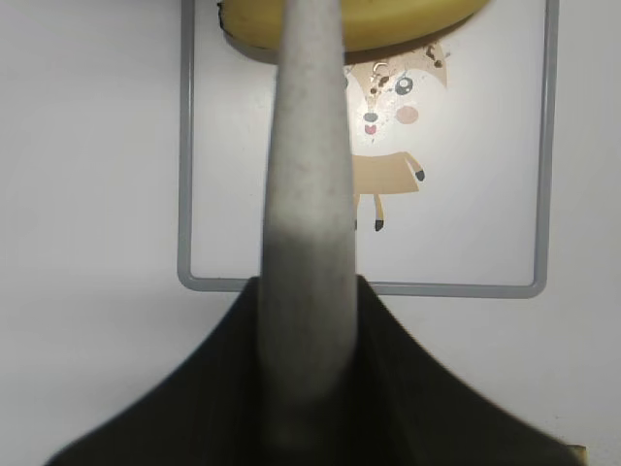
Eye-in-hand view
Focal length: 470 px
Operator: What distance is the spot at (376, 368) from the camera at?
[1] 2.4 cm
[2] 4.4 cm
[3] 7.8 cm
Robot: 3
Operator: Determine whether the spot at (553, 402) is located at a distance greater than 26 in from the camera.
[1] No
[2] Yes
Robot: 1
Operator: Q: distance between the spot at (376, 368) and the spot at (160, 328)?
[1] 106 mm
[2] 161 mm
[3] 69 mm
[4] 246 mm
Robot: 4
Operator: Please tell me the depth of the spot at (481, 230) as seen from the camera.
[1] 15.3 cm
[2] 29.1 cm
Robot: 2
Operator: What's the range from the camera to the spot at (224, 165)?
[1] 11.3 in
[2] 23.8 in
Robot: 1
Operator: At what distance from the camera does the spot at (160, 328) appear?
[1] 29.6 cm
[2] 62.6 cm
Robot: 1
